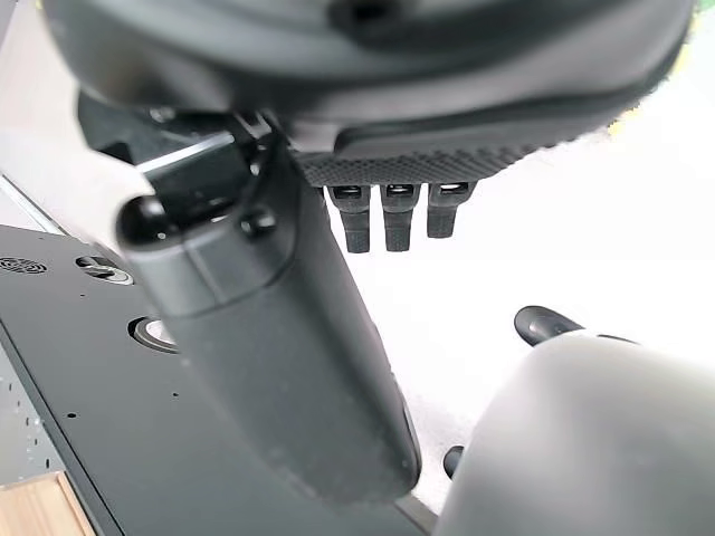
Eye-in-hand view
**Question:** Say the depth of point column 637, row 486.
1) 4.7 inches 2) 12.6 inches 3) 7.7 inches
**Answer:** 1) 4.7 inches

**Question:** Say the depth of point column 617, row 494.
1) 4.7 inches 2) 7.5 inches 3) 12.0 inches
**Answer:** 1) 4.7 inches

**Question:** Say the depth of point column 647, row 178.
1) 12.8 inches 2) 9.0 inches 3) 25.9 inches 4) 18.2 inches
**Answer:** 4) 18.2 inches

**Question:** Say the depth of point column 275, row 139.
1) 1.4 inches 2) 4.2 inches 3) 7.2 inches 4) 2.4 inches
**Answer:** 4) 2.4 inches

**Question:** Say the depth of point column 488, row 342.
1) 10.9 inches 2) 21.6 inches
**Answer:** 2) 21.6 inches

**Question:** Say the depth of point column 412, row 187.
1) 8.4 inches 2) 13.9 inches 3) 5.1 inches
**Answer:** 3) 5.1 inches

